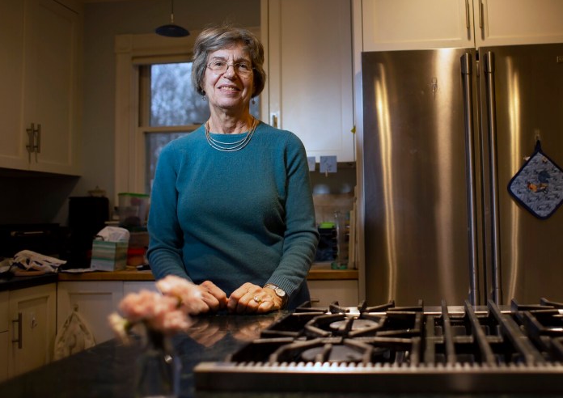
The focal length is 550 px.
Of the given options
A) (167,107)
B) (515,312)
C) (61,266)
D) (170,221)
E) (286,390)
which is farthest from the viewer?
(167,107)

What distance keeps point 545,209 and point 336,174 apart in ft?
4.04

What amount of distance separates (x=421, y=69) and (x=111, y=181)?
2027 millimetres

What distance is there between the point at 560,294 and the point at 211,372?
1.90 meters

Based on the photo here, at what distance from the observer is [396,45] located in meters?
2.37

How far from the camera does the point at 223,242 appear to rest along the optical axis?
139 cm

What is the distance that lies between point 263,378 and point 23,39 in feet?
9.22

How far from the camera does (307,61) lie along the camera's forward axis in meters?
2.76

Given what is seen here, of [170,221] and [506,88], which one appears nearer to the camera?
[170,221]

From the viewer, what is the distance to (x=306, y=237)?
1385 millimetres

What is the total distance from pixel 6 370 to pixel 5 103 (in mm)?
1286

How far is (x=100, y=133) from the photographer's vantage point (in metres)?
3.39

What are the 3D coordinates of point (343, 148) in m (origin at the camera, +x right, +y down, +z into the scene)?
(0.31, -0.25, 2.75)

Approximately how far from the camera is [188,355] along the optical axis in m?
0.76

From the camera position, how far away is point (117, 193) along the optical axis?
3.32 metres

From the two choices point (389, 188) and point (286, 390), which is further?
point (389, 188)

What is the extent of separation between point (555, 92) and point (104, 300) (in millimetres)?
2175

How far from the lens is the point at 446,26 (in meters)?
2.35

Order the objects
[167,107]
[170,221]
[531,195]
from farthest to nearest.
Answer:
[167,107] → [531,195] → [170,221]

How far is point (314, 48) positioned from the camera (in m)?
2.77

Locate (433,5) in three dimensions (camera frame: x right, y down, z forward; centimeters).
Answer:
(66, -84, 236)

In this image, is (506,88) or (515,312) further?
(506,88)

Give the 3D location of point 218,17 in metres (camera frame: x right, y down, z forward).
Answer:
(-0.38, -1.11, 3.34)
